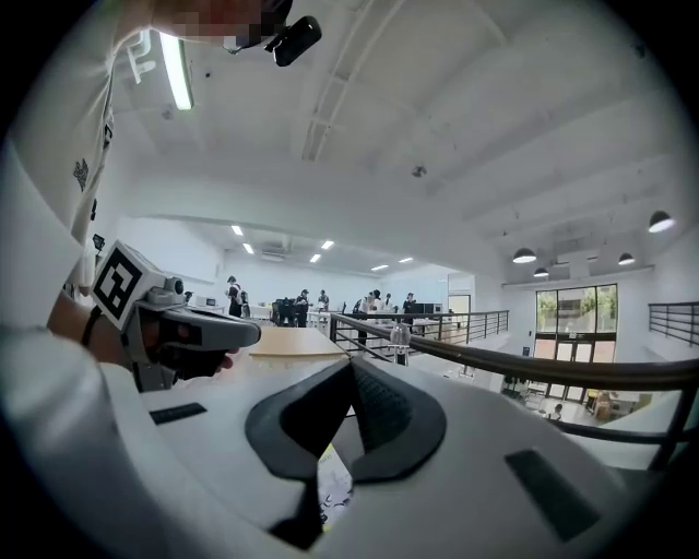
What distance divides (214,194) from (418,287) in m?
5.920

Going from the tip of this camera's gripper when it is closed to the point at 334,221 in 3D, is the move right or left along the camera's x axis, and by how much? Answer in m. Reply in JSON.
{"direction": "left", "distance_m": 0.263}

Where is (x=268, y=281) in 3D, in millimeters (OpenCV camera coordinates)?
(-2785, 121, 5149)

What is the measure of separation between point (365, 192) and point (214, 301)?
14.219 feet

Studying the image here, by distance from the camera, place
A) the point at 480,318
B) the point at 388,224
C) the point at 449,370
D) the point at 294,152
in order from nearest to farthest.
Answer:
the point at 294,152, the point at 388,224, the point at 449,370, the point at 480,318

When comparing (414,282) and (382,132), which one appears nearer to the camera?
(382,132)

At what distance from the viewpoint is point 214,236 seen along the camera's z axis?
172.60 inches

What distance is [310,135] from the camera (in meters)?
1.903

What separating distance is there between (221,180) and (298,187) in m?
1.203

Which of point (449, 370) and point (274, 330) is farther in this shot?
point (449, 370)

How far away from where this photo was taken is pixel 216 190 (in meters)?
1.829

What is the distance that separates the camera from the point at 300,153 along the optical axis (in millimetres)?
2214

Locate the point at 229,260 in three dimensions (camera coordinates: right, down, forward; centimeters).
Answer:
(-402.8, -56.8, 471.6)

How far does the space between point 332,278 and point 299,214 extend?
11.882 feet

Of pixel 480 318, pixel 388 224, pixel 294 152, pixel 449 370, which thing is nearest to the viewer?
pixel 294 152

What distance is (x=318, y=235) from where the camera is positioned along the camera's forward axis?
245.1 cm

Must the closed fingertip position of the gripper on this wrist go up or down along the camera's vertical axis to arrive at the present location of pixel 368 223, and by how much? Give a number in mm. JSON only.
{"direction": "up", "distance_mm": 1016}

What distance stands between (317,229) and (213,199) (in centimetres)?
162.9

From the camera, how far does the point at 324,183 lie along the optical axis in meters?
2.492

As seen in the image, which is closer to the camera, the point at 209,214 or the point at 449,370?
the point at 209,214

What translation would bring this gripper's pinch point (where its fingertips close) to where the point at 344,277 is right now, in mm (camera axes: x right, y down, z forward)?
(-242, -40, 5786)

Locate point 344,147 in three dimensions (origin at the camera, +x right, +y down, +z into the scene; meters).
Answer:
(-0.113, -2.111, 2.270)

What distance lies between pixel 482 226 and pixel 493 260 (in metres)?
1.713

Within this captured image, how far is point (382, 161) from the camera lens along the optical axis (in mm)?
2508

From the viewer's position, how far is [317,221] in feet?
8.036

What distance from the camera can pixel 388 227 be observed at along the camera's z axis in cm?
299.0

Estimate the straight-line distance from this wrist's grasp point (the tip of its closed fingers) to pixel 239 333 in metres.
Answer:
0.117
